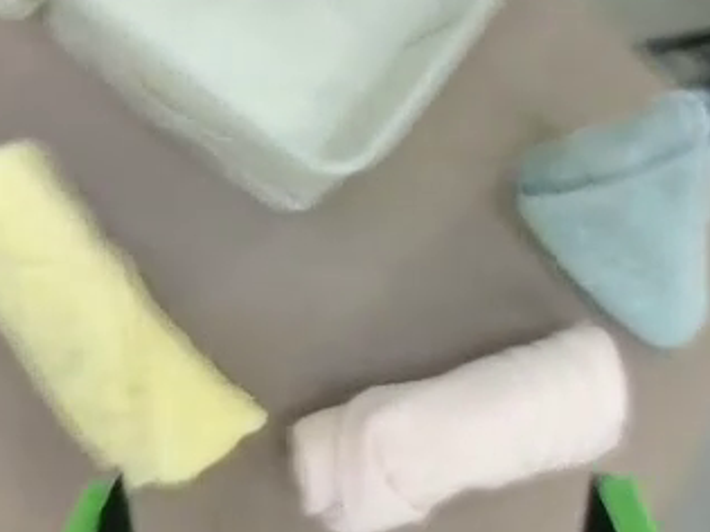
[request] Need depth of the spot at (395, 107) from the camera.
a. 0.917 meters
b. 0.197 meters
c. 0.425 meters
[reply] c
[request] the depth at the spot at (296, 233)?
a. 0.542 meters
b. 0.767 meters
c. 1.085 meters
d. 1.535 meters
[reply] a
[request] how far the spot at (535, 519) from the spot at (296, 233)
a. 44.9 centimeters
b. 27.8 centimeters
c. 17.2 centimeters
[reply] b
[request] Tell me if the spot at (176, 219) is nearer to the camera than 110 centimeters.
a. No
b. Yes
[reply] b
